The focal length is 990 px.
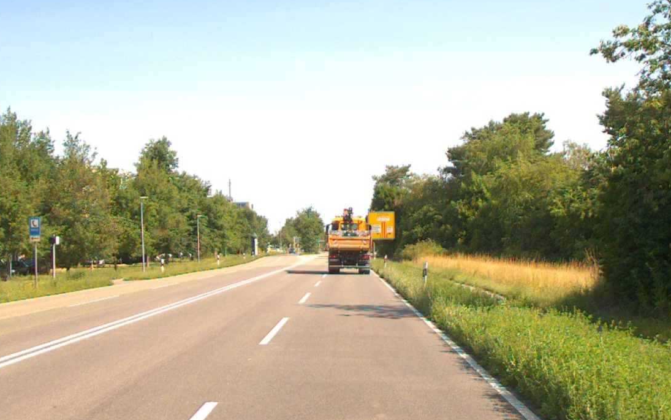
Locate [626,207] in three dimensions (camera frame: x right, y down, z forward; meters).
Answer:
(6.40, -0.06, 21.54)

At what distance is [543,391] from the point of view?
31.6 feet

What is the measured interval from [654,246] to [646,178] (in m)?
1.83

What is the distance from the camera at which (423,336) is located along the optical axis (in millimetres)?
17520

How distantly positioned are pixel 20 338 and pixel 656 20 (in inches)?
649

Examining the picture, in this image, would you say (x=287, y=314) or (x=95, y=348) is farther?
(x=287, y=314)

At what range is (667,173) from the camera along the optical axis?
19060mm

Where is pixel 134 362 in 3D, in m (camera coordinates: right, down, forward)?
(-2.66, 1.93, 13.16)

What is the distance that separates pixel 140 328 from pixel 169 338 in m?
2.11

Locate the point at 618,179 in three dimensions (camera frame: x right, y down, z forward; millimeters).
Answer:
(6430, -654, 22277)

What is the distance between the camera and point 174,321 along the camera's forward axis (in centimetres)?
2026

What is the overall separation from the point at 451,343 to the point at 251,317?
6832 millimetres

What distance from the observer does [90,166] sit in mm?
73103

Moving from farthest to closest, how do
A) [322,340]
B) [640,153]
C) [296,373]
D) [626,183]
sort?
[626,183] > [640,153] > [322,340] > [296,373]

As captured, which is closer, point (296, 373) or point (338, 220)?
point (296, 373)

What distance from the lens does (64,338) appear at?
1668cm

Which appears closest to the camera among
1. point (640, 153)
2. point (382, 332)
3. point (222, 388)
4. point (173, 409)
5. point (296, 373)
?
point (173, 409)

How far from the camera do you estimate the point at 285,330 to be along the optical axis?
1834cm

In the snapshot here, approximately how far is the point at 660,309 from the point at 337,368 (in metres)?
10.6

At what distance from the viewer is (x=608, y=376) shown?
27.7 ft

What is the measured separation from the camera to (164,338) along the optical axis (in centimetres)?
1674

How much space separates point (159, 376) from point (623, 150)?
12.1m

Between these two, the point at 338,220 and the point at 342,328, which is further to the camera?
the point at 338,220
